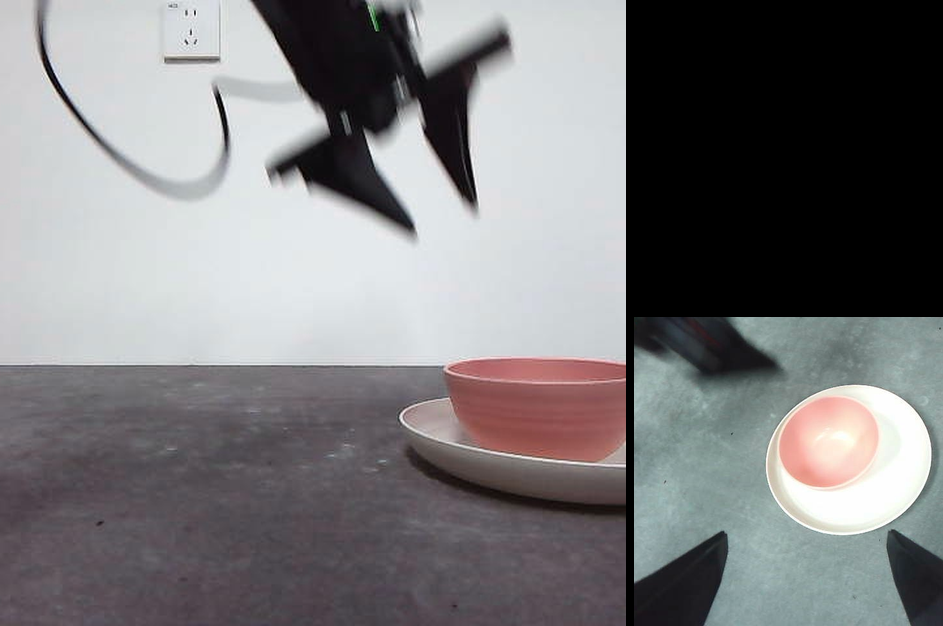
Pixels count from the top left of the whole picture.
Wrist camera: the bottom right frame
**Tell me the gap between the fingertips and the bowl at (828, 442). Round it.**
11 in

